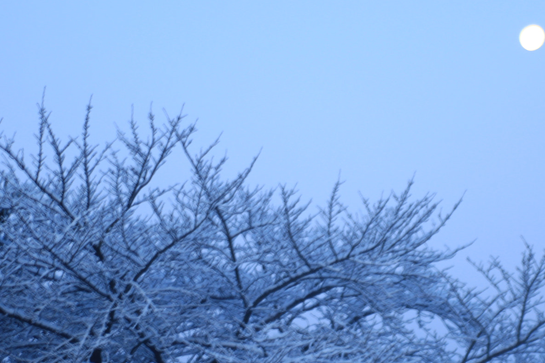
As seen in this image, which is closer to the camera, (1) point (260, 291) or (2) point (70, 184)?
(2) point (70, 184)

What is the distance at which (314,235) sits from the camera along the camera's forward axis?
8593 millimetres

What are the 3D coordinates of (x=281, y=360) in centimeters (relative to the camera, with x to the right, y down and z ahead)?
(7, 139, 511)

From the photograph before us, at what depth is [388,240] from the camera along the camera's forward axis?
21.7 ft

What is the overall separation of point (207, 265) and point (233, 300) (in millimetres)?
603

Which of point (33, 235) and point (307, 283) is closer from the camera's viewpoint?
point (33, 235)

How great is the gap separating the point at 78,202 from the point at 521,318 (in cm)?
451

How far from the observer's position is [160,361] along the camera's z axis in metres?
6.12

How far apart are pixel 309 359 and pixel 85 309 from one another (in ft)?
9.94

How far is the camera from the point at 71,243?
18.4ft

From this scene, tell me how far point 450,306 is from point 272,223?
7.71 ft

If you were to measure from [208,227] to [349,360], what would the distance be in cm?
228

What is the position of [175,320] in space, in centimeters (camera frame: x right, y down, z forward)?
(-82, 118, 564)

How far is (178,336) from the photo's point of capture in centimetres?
584

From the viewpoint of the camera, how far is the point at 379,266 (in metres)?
6.50

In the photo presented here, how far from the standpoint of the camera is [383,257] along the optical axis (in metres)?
6.68

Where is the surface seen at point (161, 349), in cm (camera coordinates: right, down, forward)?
(-98, 150, 590)

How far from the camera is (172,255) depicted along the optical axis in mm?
6188

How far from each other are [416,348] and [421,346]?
7 centimetres

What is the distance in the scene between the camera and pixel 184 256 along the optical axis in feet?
22.7

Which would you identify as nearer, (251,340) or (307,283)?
(251,340)
